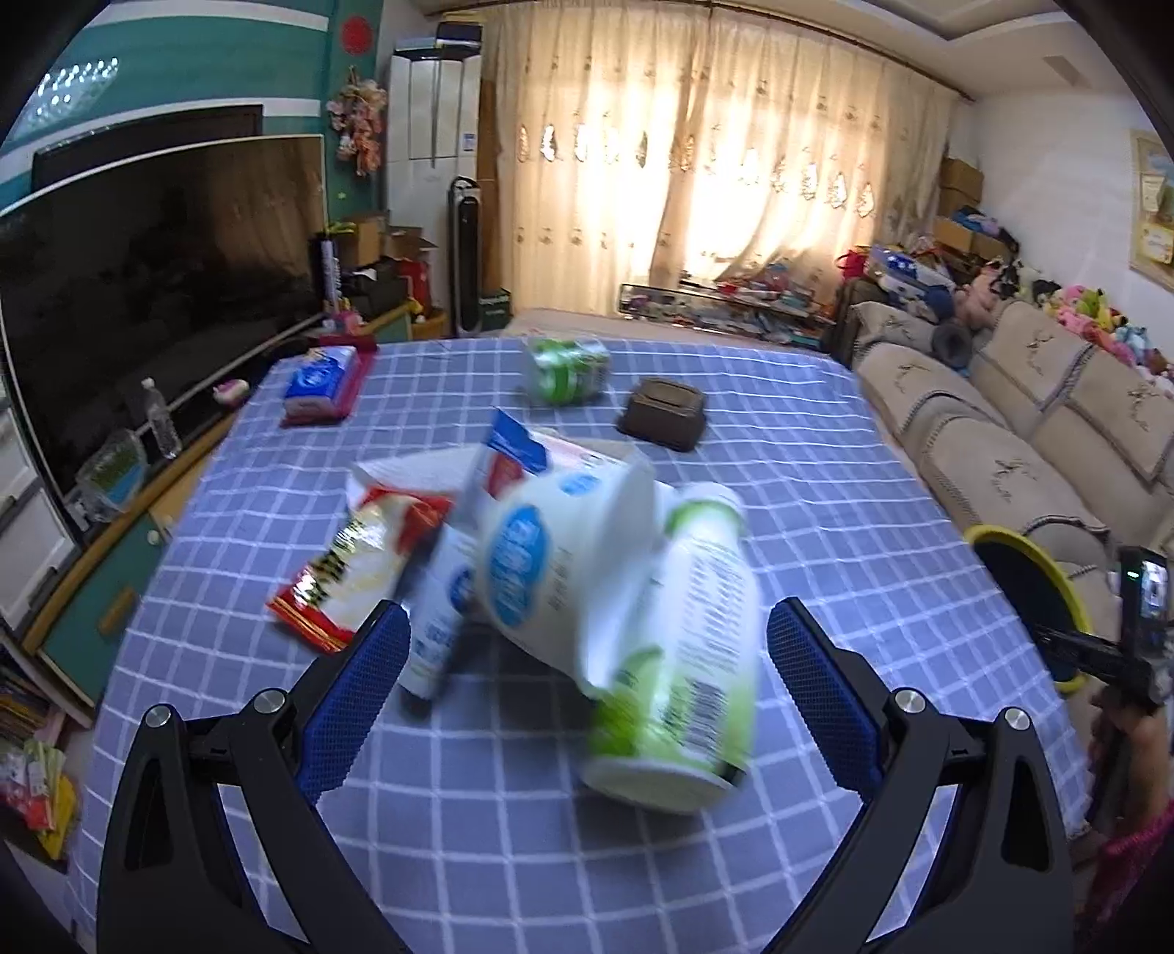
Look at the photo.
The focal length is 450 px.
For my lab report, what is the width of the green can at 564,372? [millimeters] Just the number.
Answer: 70
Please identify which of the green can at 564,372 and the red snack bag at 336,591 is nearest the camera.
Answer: red snack bag
